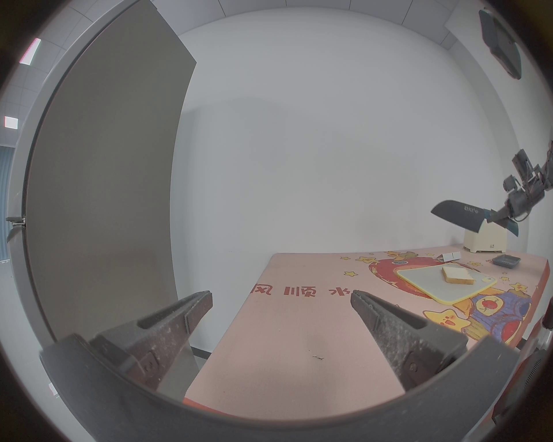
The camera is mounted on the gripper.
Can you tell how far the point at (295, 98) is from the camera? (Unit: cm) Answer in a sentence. From the lens, the point at (295, 98) is about 58.1 cm away.
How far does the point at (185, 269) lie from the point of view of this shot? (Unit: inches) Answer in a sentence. The z-distance from the camera to the point at (185, 269) is 24.9 in.
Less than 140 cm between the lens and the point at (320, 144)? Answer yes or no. Yes.
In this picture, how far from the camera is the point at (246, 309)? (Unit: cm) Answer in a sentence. The z-distance from the camera to the point at (246, 309) is 22.0 cm.
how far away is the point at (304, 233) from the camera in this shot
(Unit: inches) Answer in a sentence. The estimated depth of the point at (304, 233) from the camera is 23.0 in.
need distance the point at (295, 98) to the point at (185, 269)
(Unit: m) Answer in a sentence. The actual distance between the point at (295, 98) and the point at (185, 269) is close to 0.958 m.
